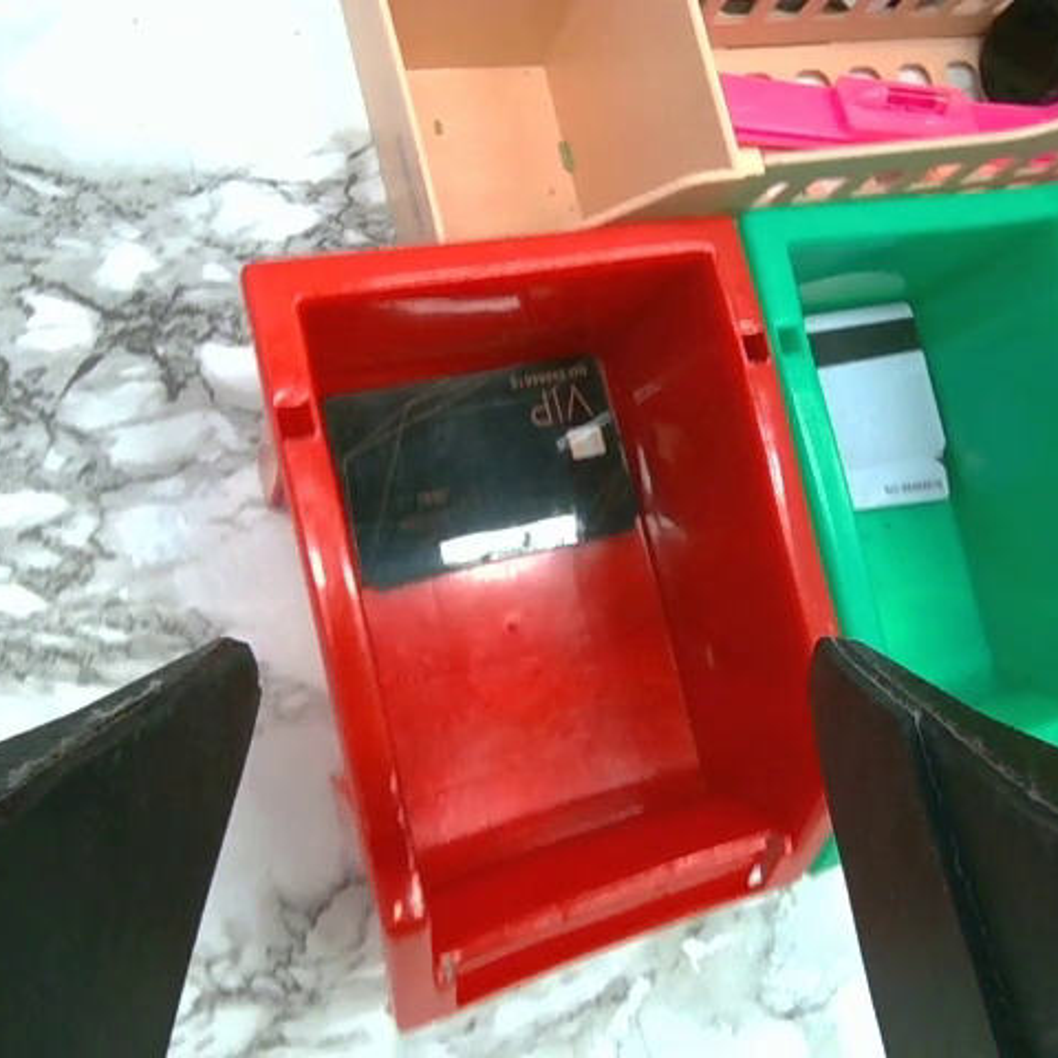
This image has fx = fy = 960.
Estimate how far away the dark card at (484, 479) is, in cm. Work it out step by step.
True span ≈ 5.5 cm
Edges: (460, 376), (504, 558)
Span in pixels = sqrt((504 - 460)^2 + (558 - 376)^2) = 187 px
Distance from the camera = focal length * true span / span in pixels = 960 * 5.5 / 187 = 28.2 cm
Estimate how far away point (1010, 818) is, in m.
0.084
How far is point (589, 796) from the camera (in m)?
0.287
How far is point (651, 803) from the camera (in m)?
0.292
